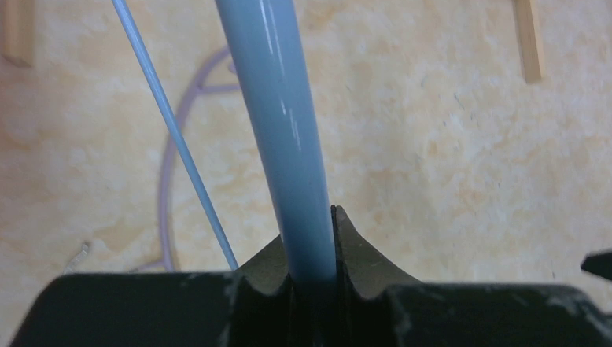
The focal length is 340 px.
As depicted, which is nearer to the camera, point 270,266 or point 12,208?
point 270,266

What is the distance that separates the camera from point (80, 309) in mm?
33

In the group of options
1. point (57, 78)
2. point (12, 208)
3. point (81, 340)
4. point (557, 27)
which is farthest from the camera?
point (557, 27)

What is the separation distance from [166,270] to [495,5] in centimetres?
53.6

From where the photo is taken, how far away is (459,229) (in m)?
0.40

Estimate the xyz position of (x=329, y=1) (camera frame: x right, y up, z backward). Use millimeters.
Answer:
(29, 205, -400)

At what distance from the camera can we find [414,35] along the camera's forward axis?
42.3 centimetres

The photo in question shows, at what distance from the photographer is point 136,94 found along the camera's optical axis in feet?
1.10

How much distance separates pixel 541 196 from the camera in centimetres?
44.2

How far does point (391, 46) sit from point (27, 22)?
0.37m

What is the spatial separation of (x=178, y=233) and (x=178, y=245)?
0.01 m

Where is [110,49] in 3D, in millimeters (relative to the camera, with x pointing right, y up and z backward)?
(-190, 121, -334)

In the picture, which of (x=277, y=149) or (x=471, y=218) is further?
(x=471, y=218)

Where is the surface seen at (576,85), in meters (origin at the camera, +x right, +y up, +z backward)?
(0.406, 0.132, -0.485)

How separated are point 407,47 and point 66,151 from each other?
38.5 cm

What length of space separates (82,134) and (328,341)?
1.050 ft

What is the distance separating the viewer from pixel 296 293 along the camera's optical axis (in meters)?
0.09

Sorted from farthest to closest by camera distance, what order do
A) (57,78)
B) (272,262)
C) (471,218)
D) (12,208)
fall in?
(471,218) > (57,78) > (12,208) > (272,262)

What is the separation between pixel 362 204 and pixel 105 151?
26.2cm

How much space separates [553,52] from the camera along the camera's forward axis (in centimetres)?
48.1

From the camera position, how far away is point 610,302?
31mm

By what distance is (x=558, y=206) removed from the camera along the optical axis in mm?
447

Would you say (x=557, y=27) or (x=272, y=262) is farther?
(x=557, y=27)
